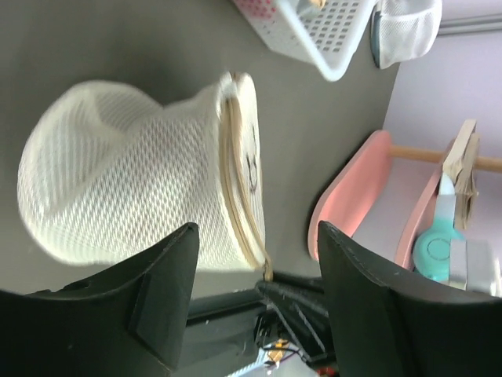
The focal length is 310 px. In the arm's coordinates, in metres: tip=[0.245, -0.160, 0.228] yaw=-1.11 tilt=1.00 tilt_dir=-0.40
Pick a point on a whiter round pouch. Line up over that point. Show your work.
Whiter round pouch: at (119, 168)
Going straight down, the gripper lands at: (171, 198)
Gap right in the image ≈ -0.017 m
Gap up in the image ≈ 0.019 m
Image right, in the arm's axes = (cos(yaw), sin(yaw)) = (cos(-1.11), sin(-1.11)) = (0.445, -0.896)
Image up, in the arm's axes = (-sin(yaw), cos(yaw)) = (0.896, 0.445)
Move = gap right × image right + gap up × image up = -0.017 × (0.445, -0.896) + 0.019 × (0.896, 0.445) = (0.009, 0.024) m
Goal = tip + move = (0.245, -0.160) + (0.009, 0.024) = (0.254, -0.136) m
Length of the move = √(0.009² + 0.024²) = 0.026 m
Lined up already (within 0.02 m)? 0.026 ≥ 0.02, so no
